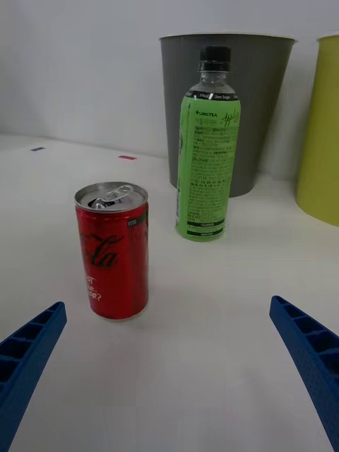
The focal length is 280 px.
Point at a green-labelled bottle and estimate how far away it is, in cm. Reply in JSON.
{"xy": [206, 145], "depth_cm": 28.0}
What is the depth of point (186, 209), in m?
0.323
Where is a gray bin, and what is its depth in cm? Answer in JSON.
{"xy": [261, 106], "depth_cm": 39.1}
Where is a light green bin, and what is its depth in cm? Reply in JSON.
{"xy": [321, 135], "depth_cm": 36.6}
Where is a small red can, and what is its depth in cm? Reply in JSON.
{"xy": [112, 260], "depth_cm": 19.5}
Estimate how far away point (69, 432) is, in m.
0.158
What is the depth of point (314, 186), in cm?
39.8
